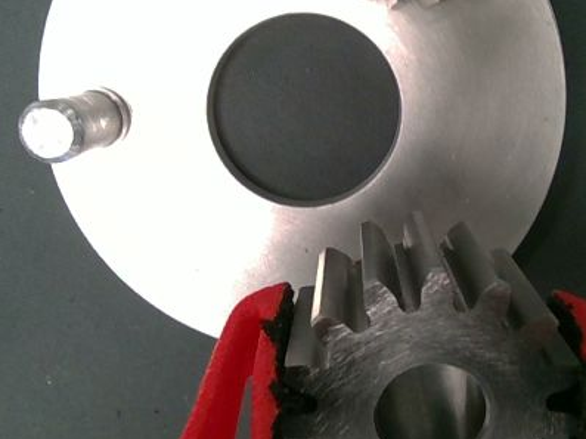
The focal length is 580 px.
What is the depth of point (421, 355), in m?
0.077
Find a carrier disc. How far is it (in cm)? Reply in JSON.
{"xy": [176, 0], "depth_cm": 14.1}
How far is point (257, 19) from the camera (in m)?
0.142
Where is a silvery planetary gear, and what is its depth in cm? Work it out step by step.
Pixel: (431, 392)
Edges: (287, 366), (574, 366)
Size in pixels = 574 - 287 = 287 px
Real size: about 3.9 cm
Depth = focal length * real size / size in pixels = 580 * 3.9 / 287 = 7.9 cm
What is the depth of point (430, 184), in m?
0.152
